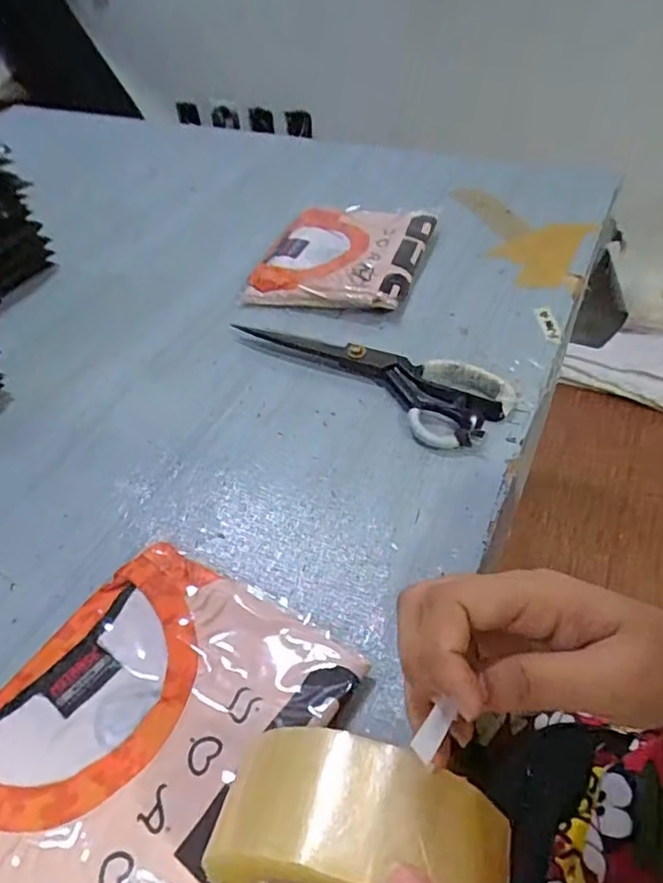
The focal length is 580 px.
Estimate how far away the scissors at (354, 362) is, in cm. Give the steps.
Opposite edges: (232, 328), (501, 384)
True span parallel to the image plane: about 26.7 cm
Span in the image = sqrt((501 - 232)^2 + (384 - 328)^2) = 275 px
Depth = focal length * true span / span in the image = 580 * 26.7 / 275 = 56.3 cm
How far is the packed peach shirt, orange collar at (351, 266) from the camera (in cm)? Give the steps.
Opposite edges: (242, 302), (436, 218)
True span parallel to the image plane: about 26.4 cm
Span in the image = sqrt((436 - 242)^2 + (302 - 218)^2) = 211 px
Depth = focal length * true span / span in the image = 580 * 26.4 / 211 = 72.6 cm
